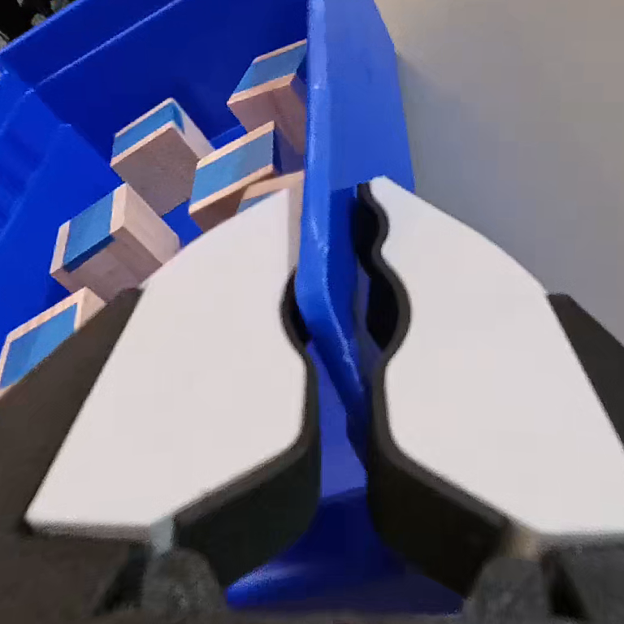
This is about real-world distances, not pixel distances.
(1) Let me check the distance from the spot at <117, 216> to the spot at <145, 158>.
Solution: 53 mm
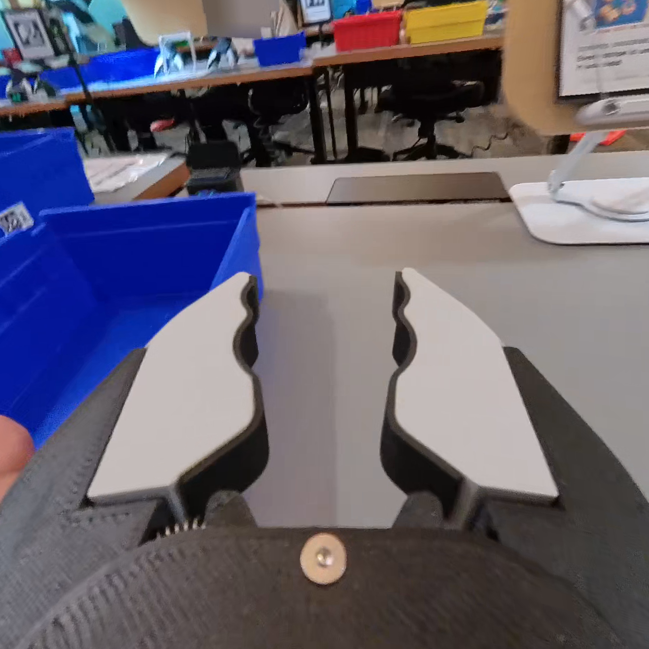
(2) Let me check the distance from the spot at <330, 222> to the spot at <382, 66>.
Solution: 1411 mm
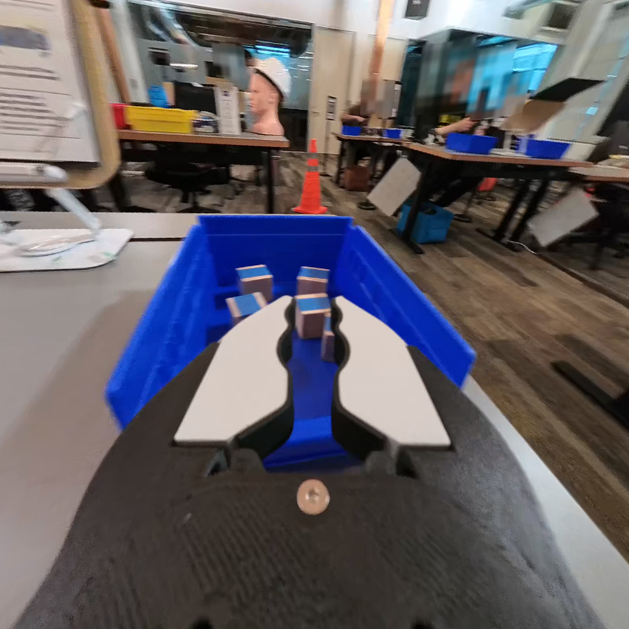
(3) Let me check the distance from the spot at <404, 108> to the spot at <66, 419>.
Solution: 6367 mm
